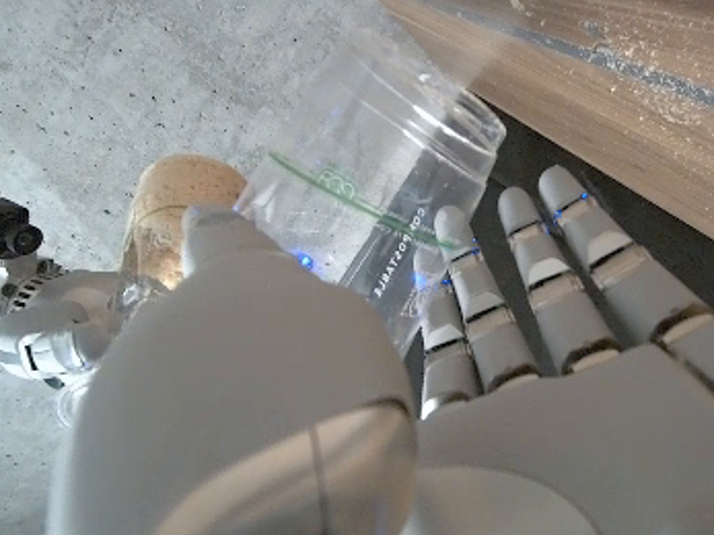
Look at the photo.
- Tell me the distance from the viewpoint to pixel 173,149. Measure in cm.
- Close to 89.7 cm.
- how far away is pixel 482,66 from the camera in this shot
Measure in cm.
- That's 62.3 cm.
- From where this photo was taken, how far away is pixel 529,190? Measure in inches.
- It's roughly 27.9 in from the lens.
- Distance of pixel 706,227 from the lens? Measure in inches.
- The camera is 16.7 in from pixel 706,227.
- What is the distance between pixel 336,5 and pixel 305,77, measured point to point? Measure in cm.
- Estimated: 12.9 cm.
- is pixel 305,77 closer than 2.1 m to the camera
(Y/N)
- Y
